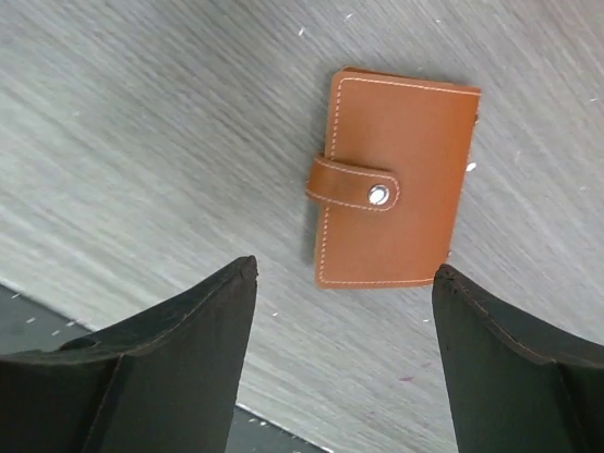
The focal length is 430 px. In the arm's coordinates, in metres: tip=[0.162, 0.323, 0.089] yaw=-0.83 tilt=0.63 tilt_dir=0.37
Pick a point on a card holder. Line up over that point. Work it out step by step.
Card holder: pixel (388, 173)
Spot straight below the gripper: (313, 221)
Error right in the image ≈ 0.035 m
Error up in the image ≈ 0.024 m
Image right, in the arm's axes = (cos(yaw), sin(yaw)) = (cos(-0.83), sin(-0.83)) = (0.675, -0.738)
Image up, in the arm's axes = (-sin(yaw), cos(yaw)) = (0.738, 0.675)
Move = error right × image right + error up × image up = 0.035 × (0.675, -0.738) + 0.024 × (0.738, 0.675) = (0.041, -0.010) m
Target = tip + move = (0.162, 0.323) + (0.041, -0.010) = (0.203, 0.313) m
Distance to move = √(0.041² + (-0.010)²) = 0.042 m
Lined up before the move (within 0.02 m)? 0.042 ≥ 0.02, so no
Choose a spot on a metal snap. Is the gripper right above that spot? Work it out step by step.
Metal snap: pixel (378, 193)
Spot straight below the gripper: (313, 221)
Error right in the image ≈ 0.030 m
Error up in the image ≈ 0.015 m
Image right, in the arm's axes = (cos(yaw), sin(yaw)) = (cos(-0.83), sin(-0.83)) = (0.675, -0.738)
Image up, in the arm's axes = (-sin(yaw), cos(yaw)) = (0.738, 0.675)
Move = error right × image right + error up × image up = 0.030 × (0.675, -0.738) + 0.015 × (0.738, 0.675) = (0.031, -0.012) m
Target = tip + move = (0.162, 0.323) + (0.031, -0.012) = (0.193, 0.311) m
Distance to move = √(0.031² + (-0.012)²) = 0.033 m
Lined up (within 0.02 m)? 0.033 ≥ 0.02, so no
